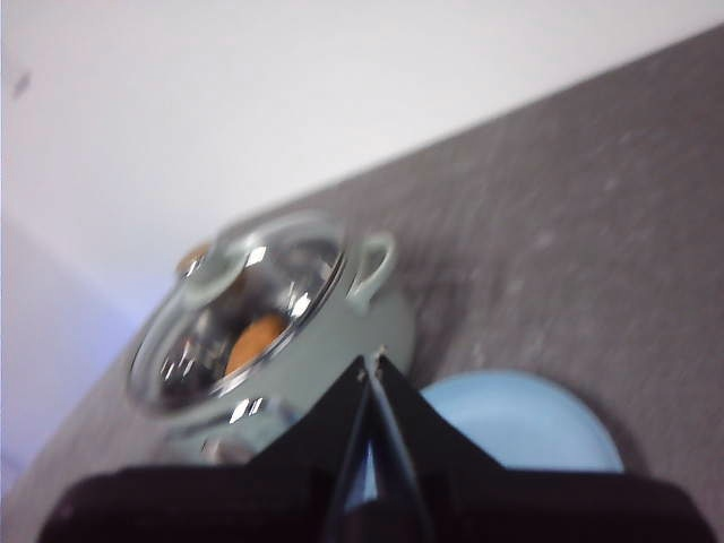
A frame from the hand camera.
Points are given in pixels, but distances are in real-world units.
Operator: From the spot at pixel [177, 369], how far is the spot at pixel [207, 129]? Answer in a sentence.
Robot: I get 59.1 centimeters.
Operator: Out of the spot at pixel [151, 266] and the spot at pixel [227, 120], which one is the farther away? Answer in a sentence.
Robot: The farther one is the spot at pixel [151, 266].
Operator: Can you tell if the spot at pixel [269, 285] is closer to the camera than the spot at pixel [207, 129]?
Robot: Yes
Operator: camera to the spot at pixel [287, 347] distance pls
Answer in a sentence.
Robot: It's about 36.9 centimeters away.
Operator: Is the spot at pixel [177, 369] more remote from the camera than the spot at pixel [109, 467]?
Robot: No
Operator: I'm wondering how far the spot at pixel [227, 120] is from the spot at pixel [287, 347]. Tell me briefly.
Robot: Straight line: 68.1 centimeters.
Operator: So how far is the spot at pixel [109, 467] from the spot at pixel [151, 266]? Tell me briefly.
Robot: Around 70.1 centimeters.
